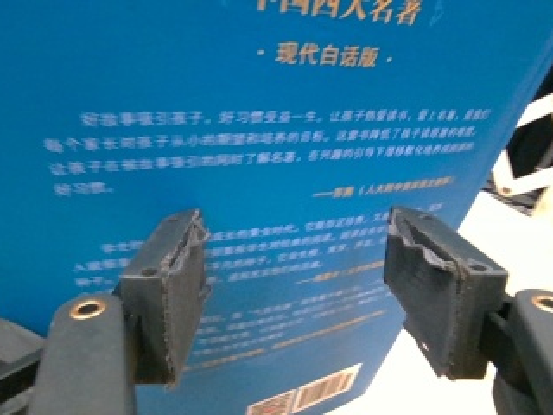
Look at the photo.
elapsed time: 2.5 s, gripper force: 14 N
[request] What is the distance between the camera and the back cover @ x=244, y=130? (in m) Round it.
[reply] approximately 0.09 m
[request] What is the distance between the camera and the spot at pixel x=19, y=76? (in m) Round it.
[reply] approximately 0.07 m
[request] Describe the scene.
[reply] A blue book cover with Chinese text fills most of the view, with a barcode near its bottom edge. Two dark gripper fingers with worn pads reach in from the left and right. A pale surface and some white and dark shapes show at the right.
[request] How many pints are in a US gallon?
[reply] There are 8 pints in a US gallon.
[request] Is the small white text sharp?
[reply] No, it's somewhat blurry.
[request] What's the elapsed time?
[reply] 2.5 s
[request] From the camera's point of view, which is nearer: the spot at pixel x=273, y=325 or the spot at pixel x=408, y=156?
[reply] the spot at pixel x=408, y=156
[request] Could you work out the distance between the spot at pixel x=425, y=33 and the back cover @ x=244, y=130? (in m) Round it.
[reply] approximately 0.05 m
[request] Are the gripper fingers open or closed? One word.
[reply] Open
